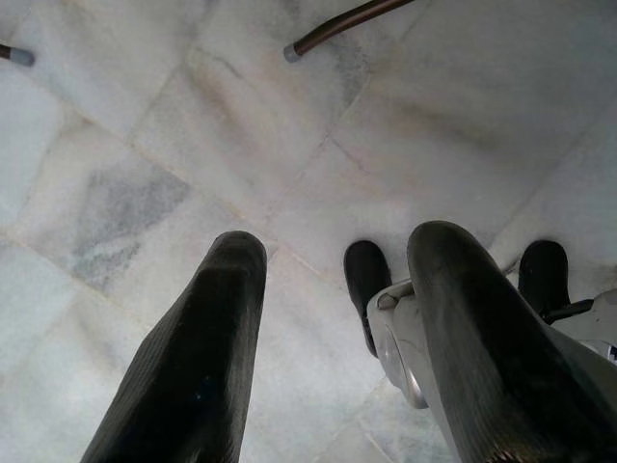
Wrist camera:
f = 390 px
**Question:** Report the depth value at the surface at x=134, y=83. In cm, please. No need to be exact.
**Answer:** Around 68 centimeters.

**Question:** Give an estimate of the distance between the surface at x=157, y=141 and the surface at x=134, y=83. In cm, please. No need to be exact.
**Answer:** I get 11 centimeters.

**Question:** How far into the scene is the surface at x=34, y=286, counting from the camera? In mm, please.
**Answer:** That's 694 millimeters.

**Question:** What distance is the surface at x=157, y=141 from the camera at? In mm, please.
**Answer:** It's about 676 millimeters away.

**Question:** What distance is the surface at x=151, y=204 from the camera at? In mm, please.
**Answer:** Looks like 678 millimeters.

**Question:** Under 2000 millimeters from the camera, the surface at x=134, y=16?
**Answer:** yep

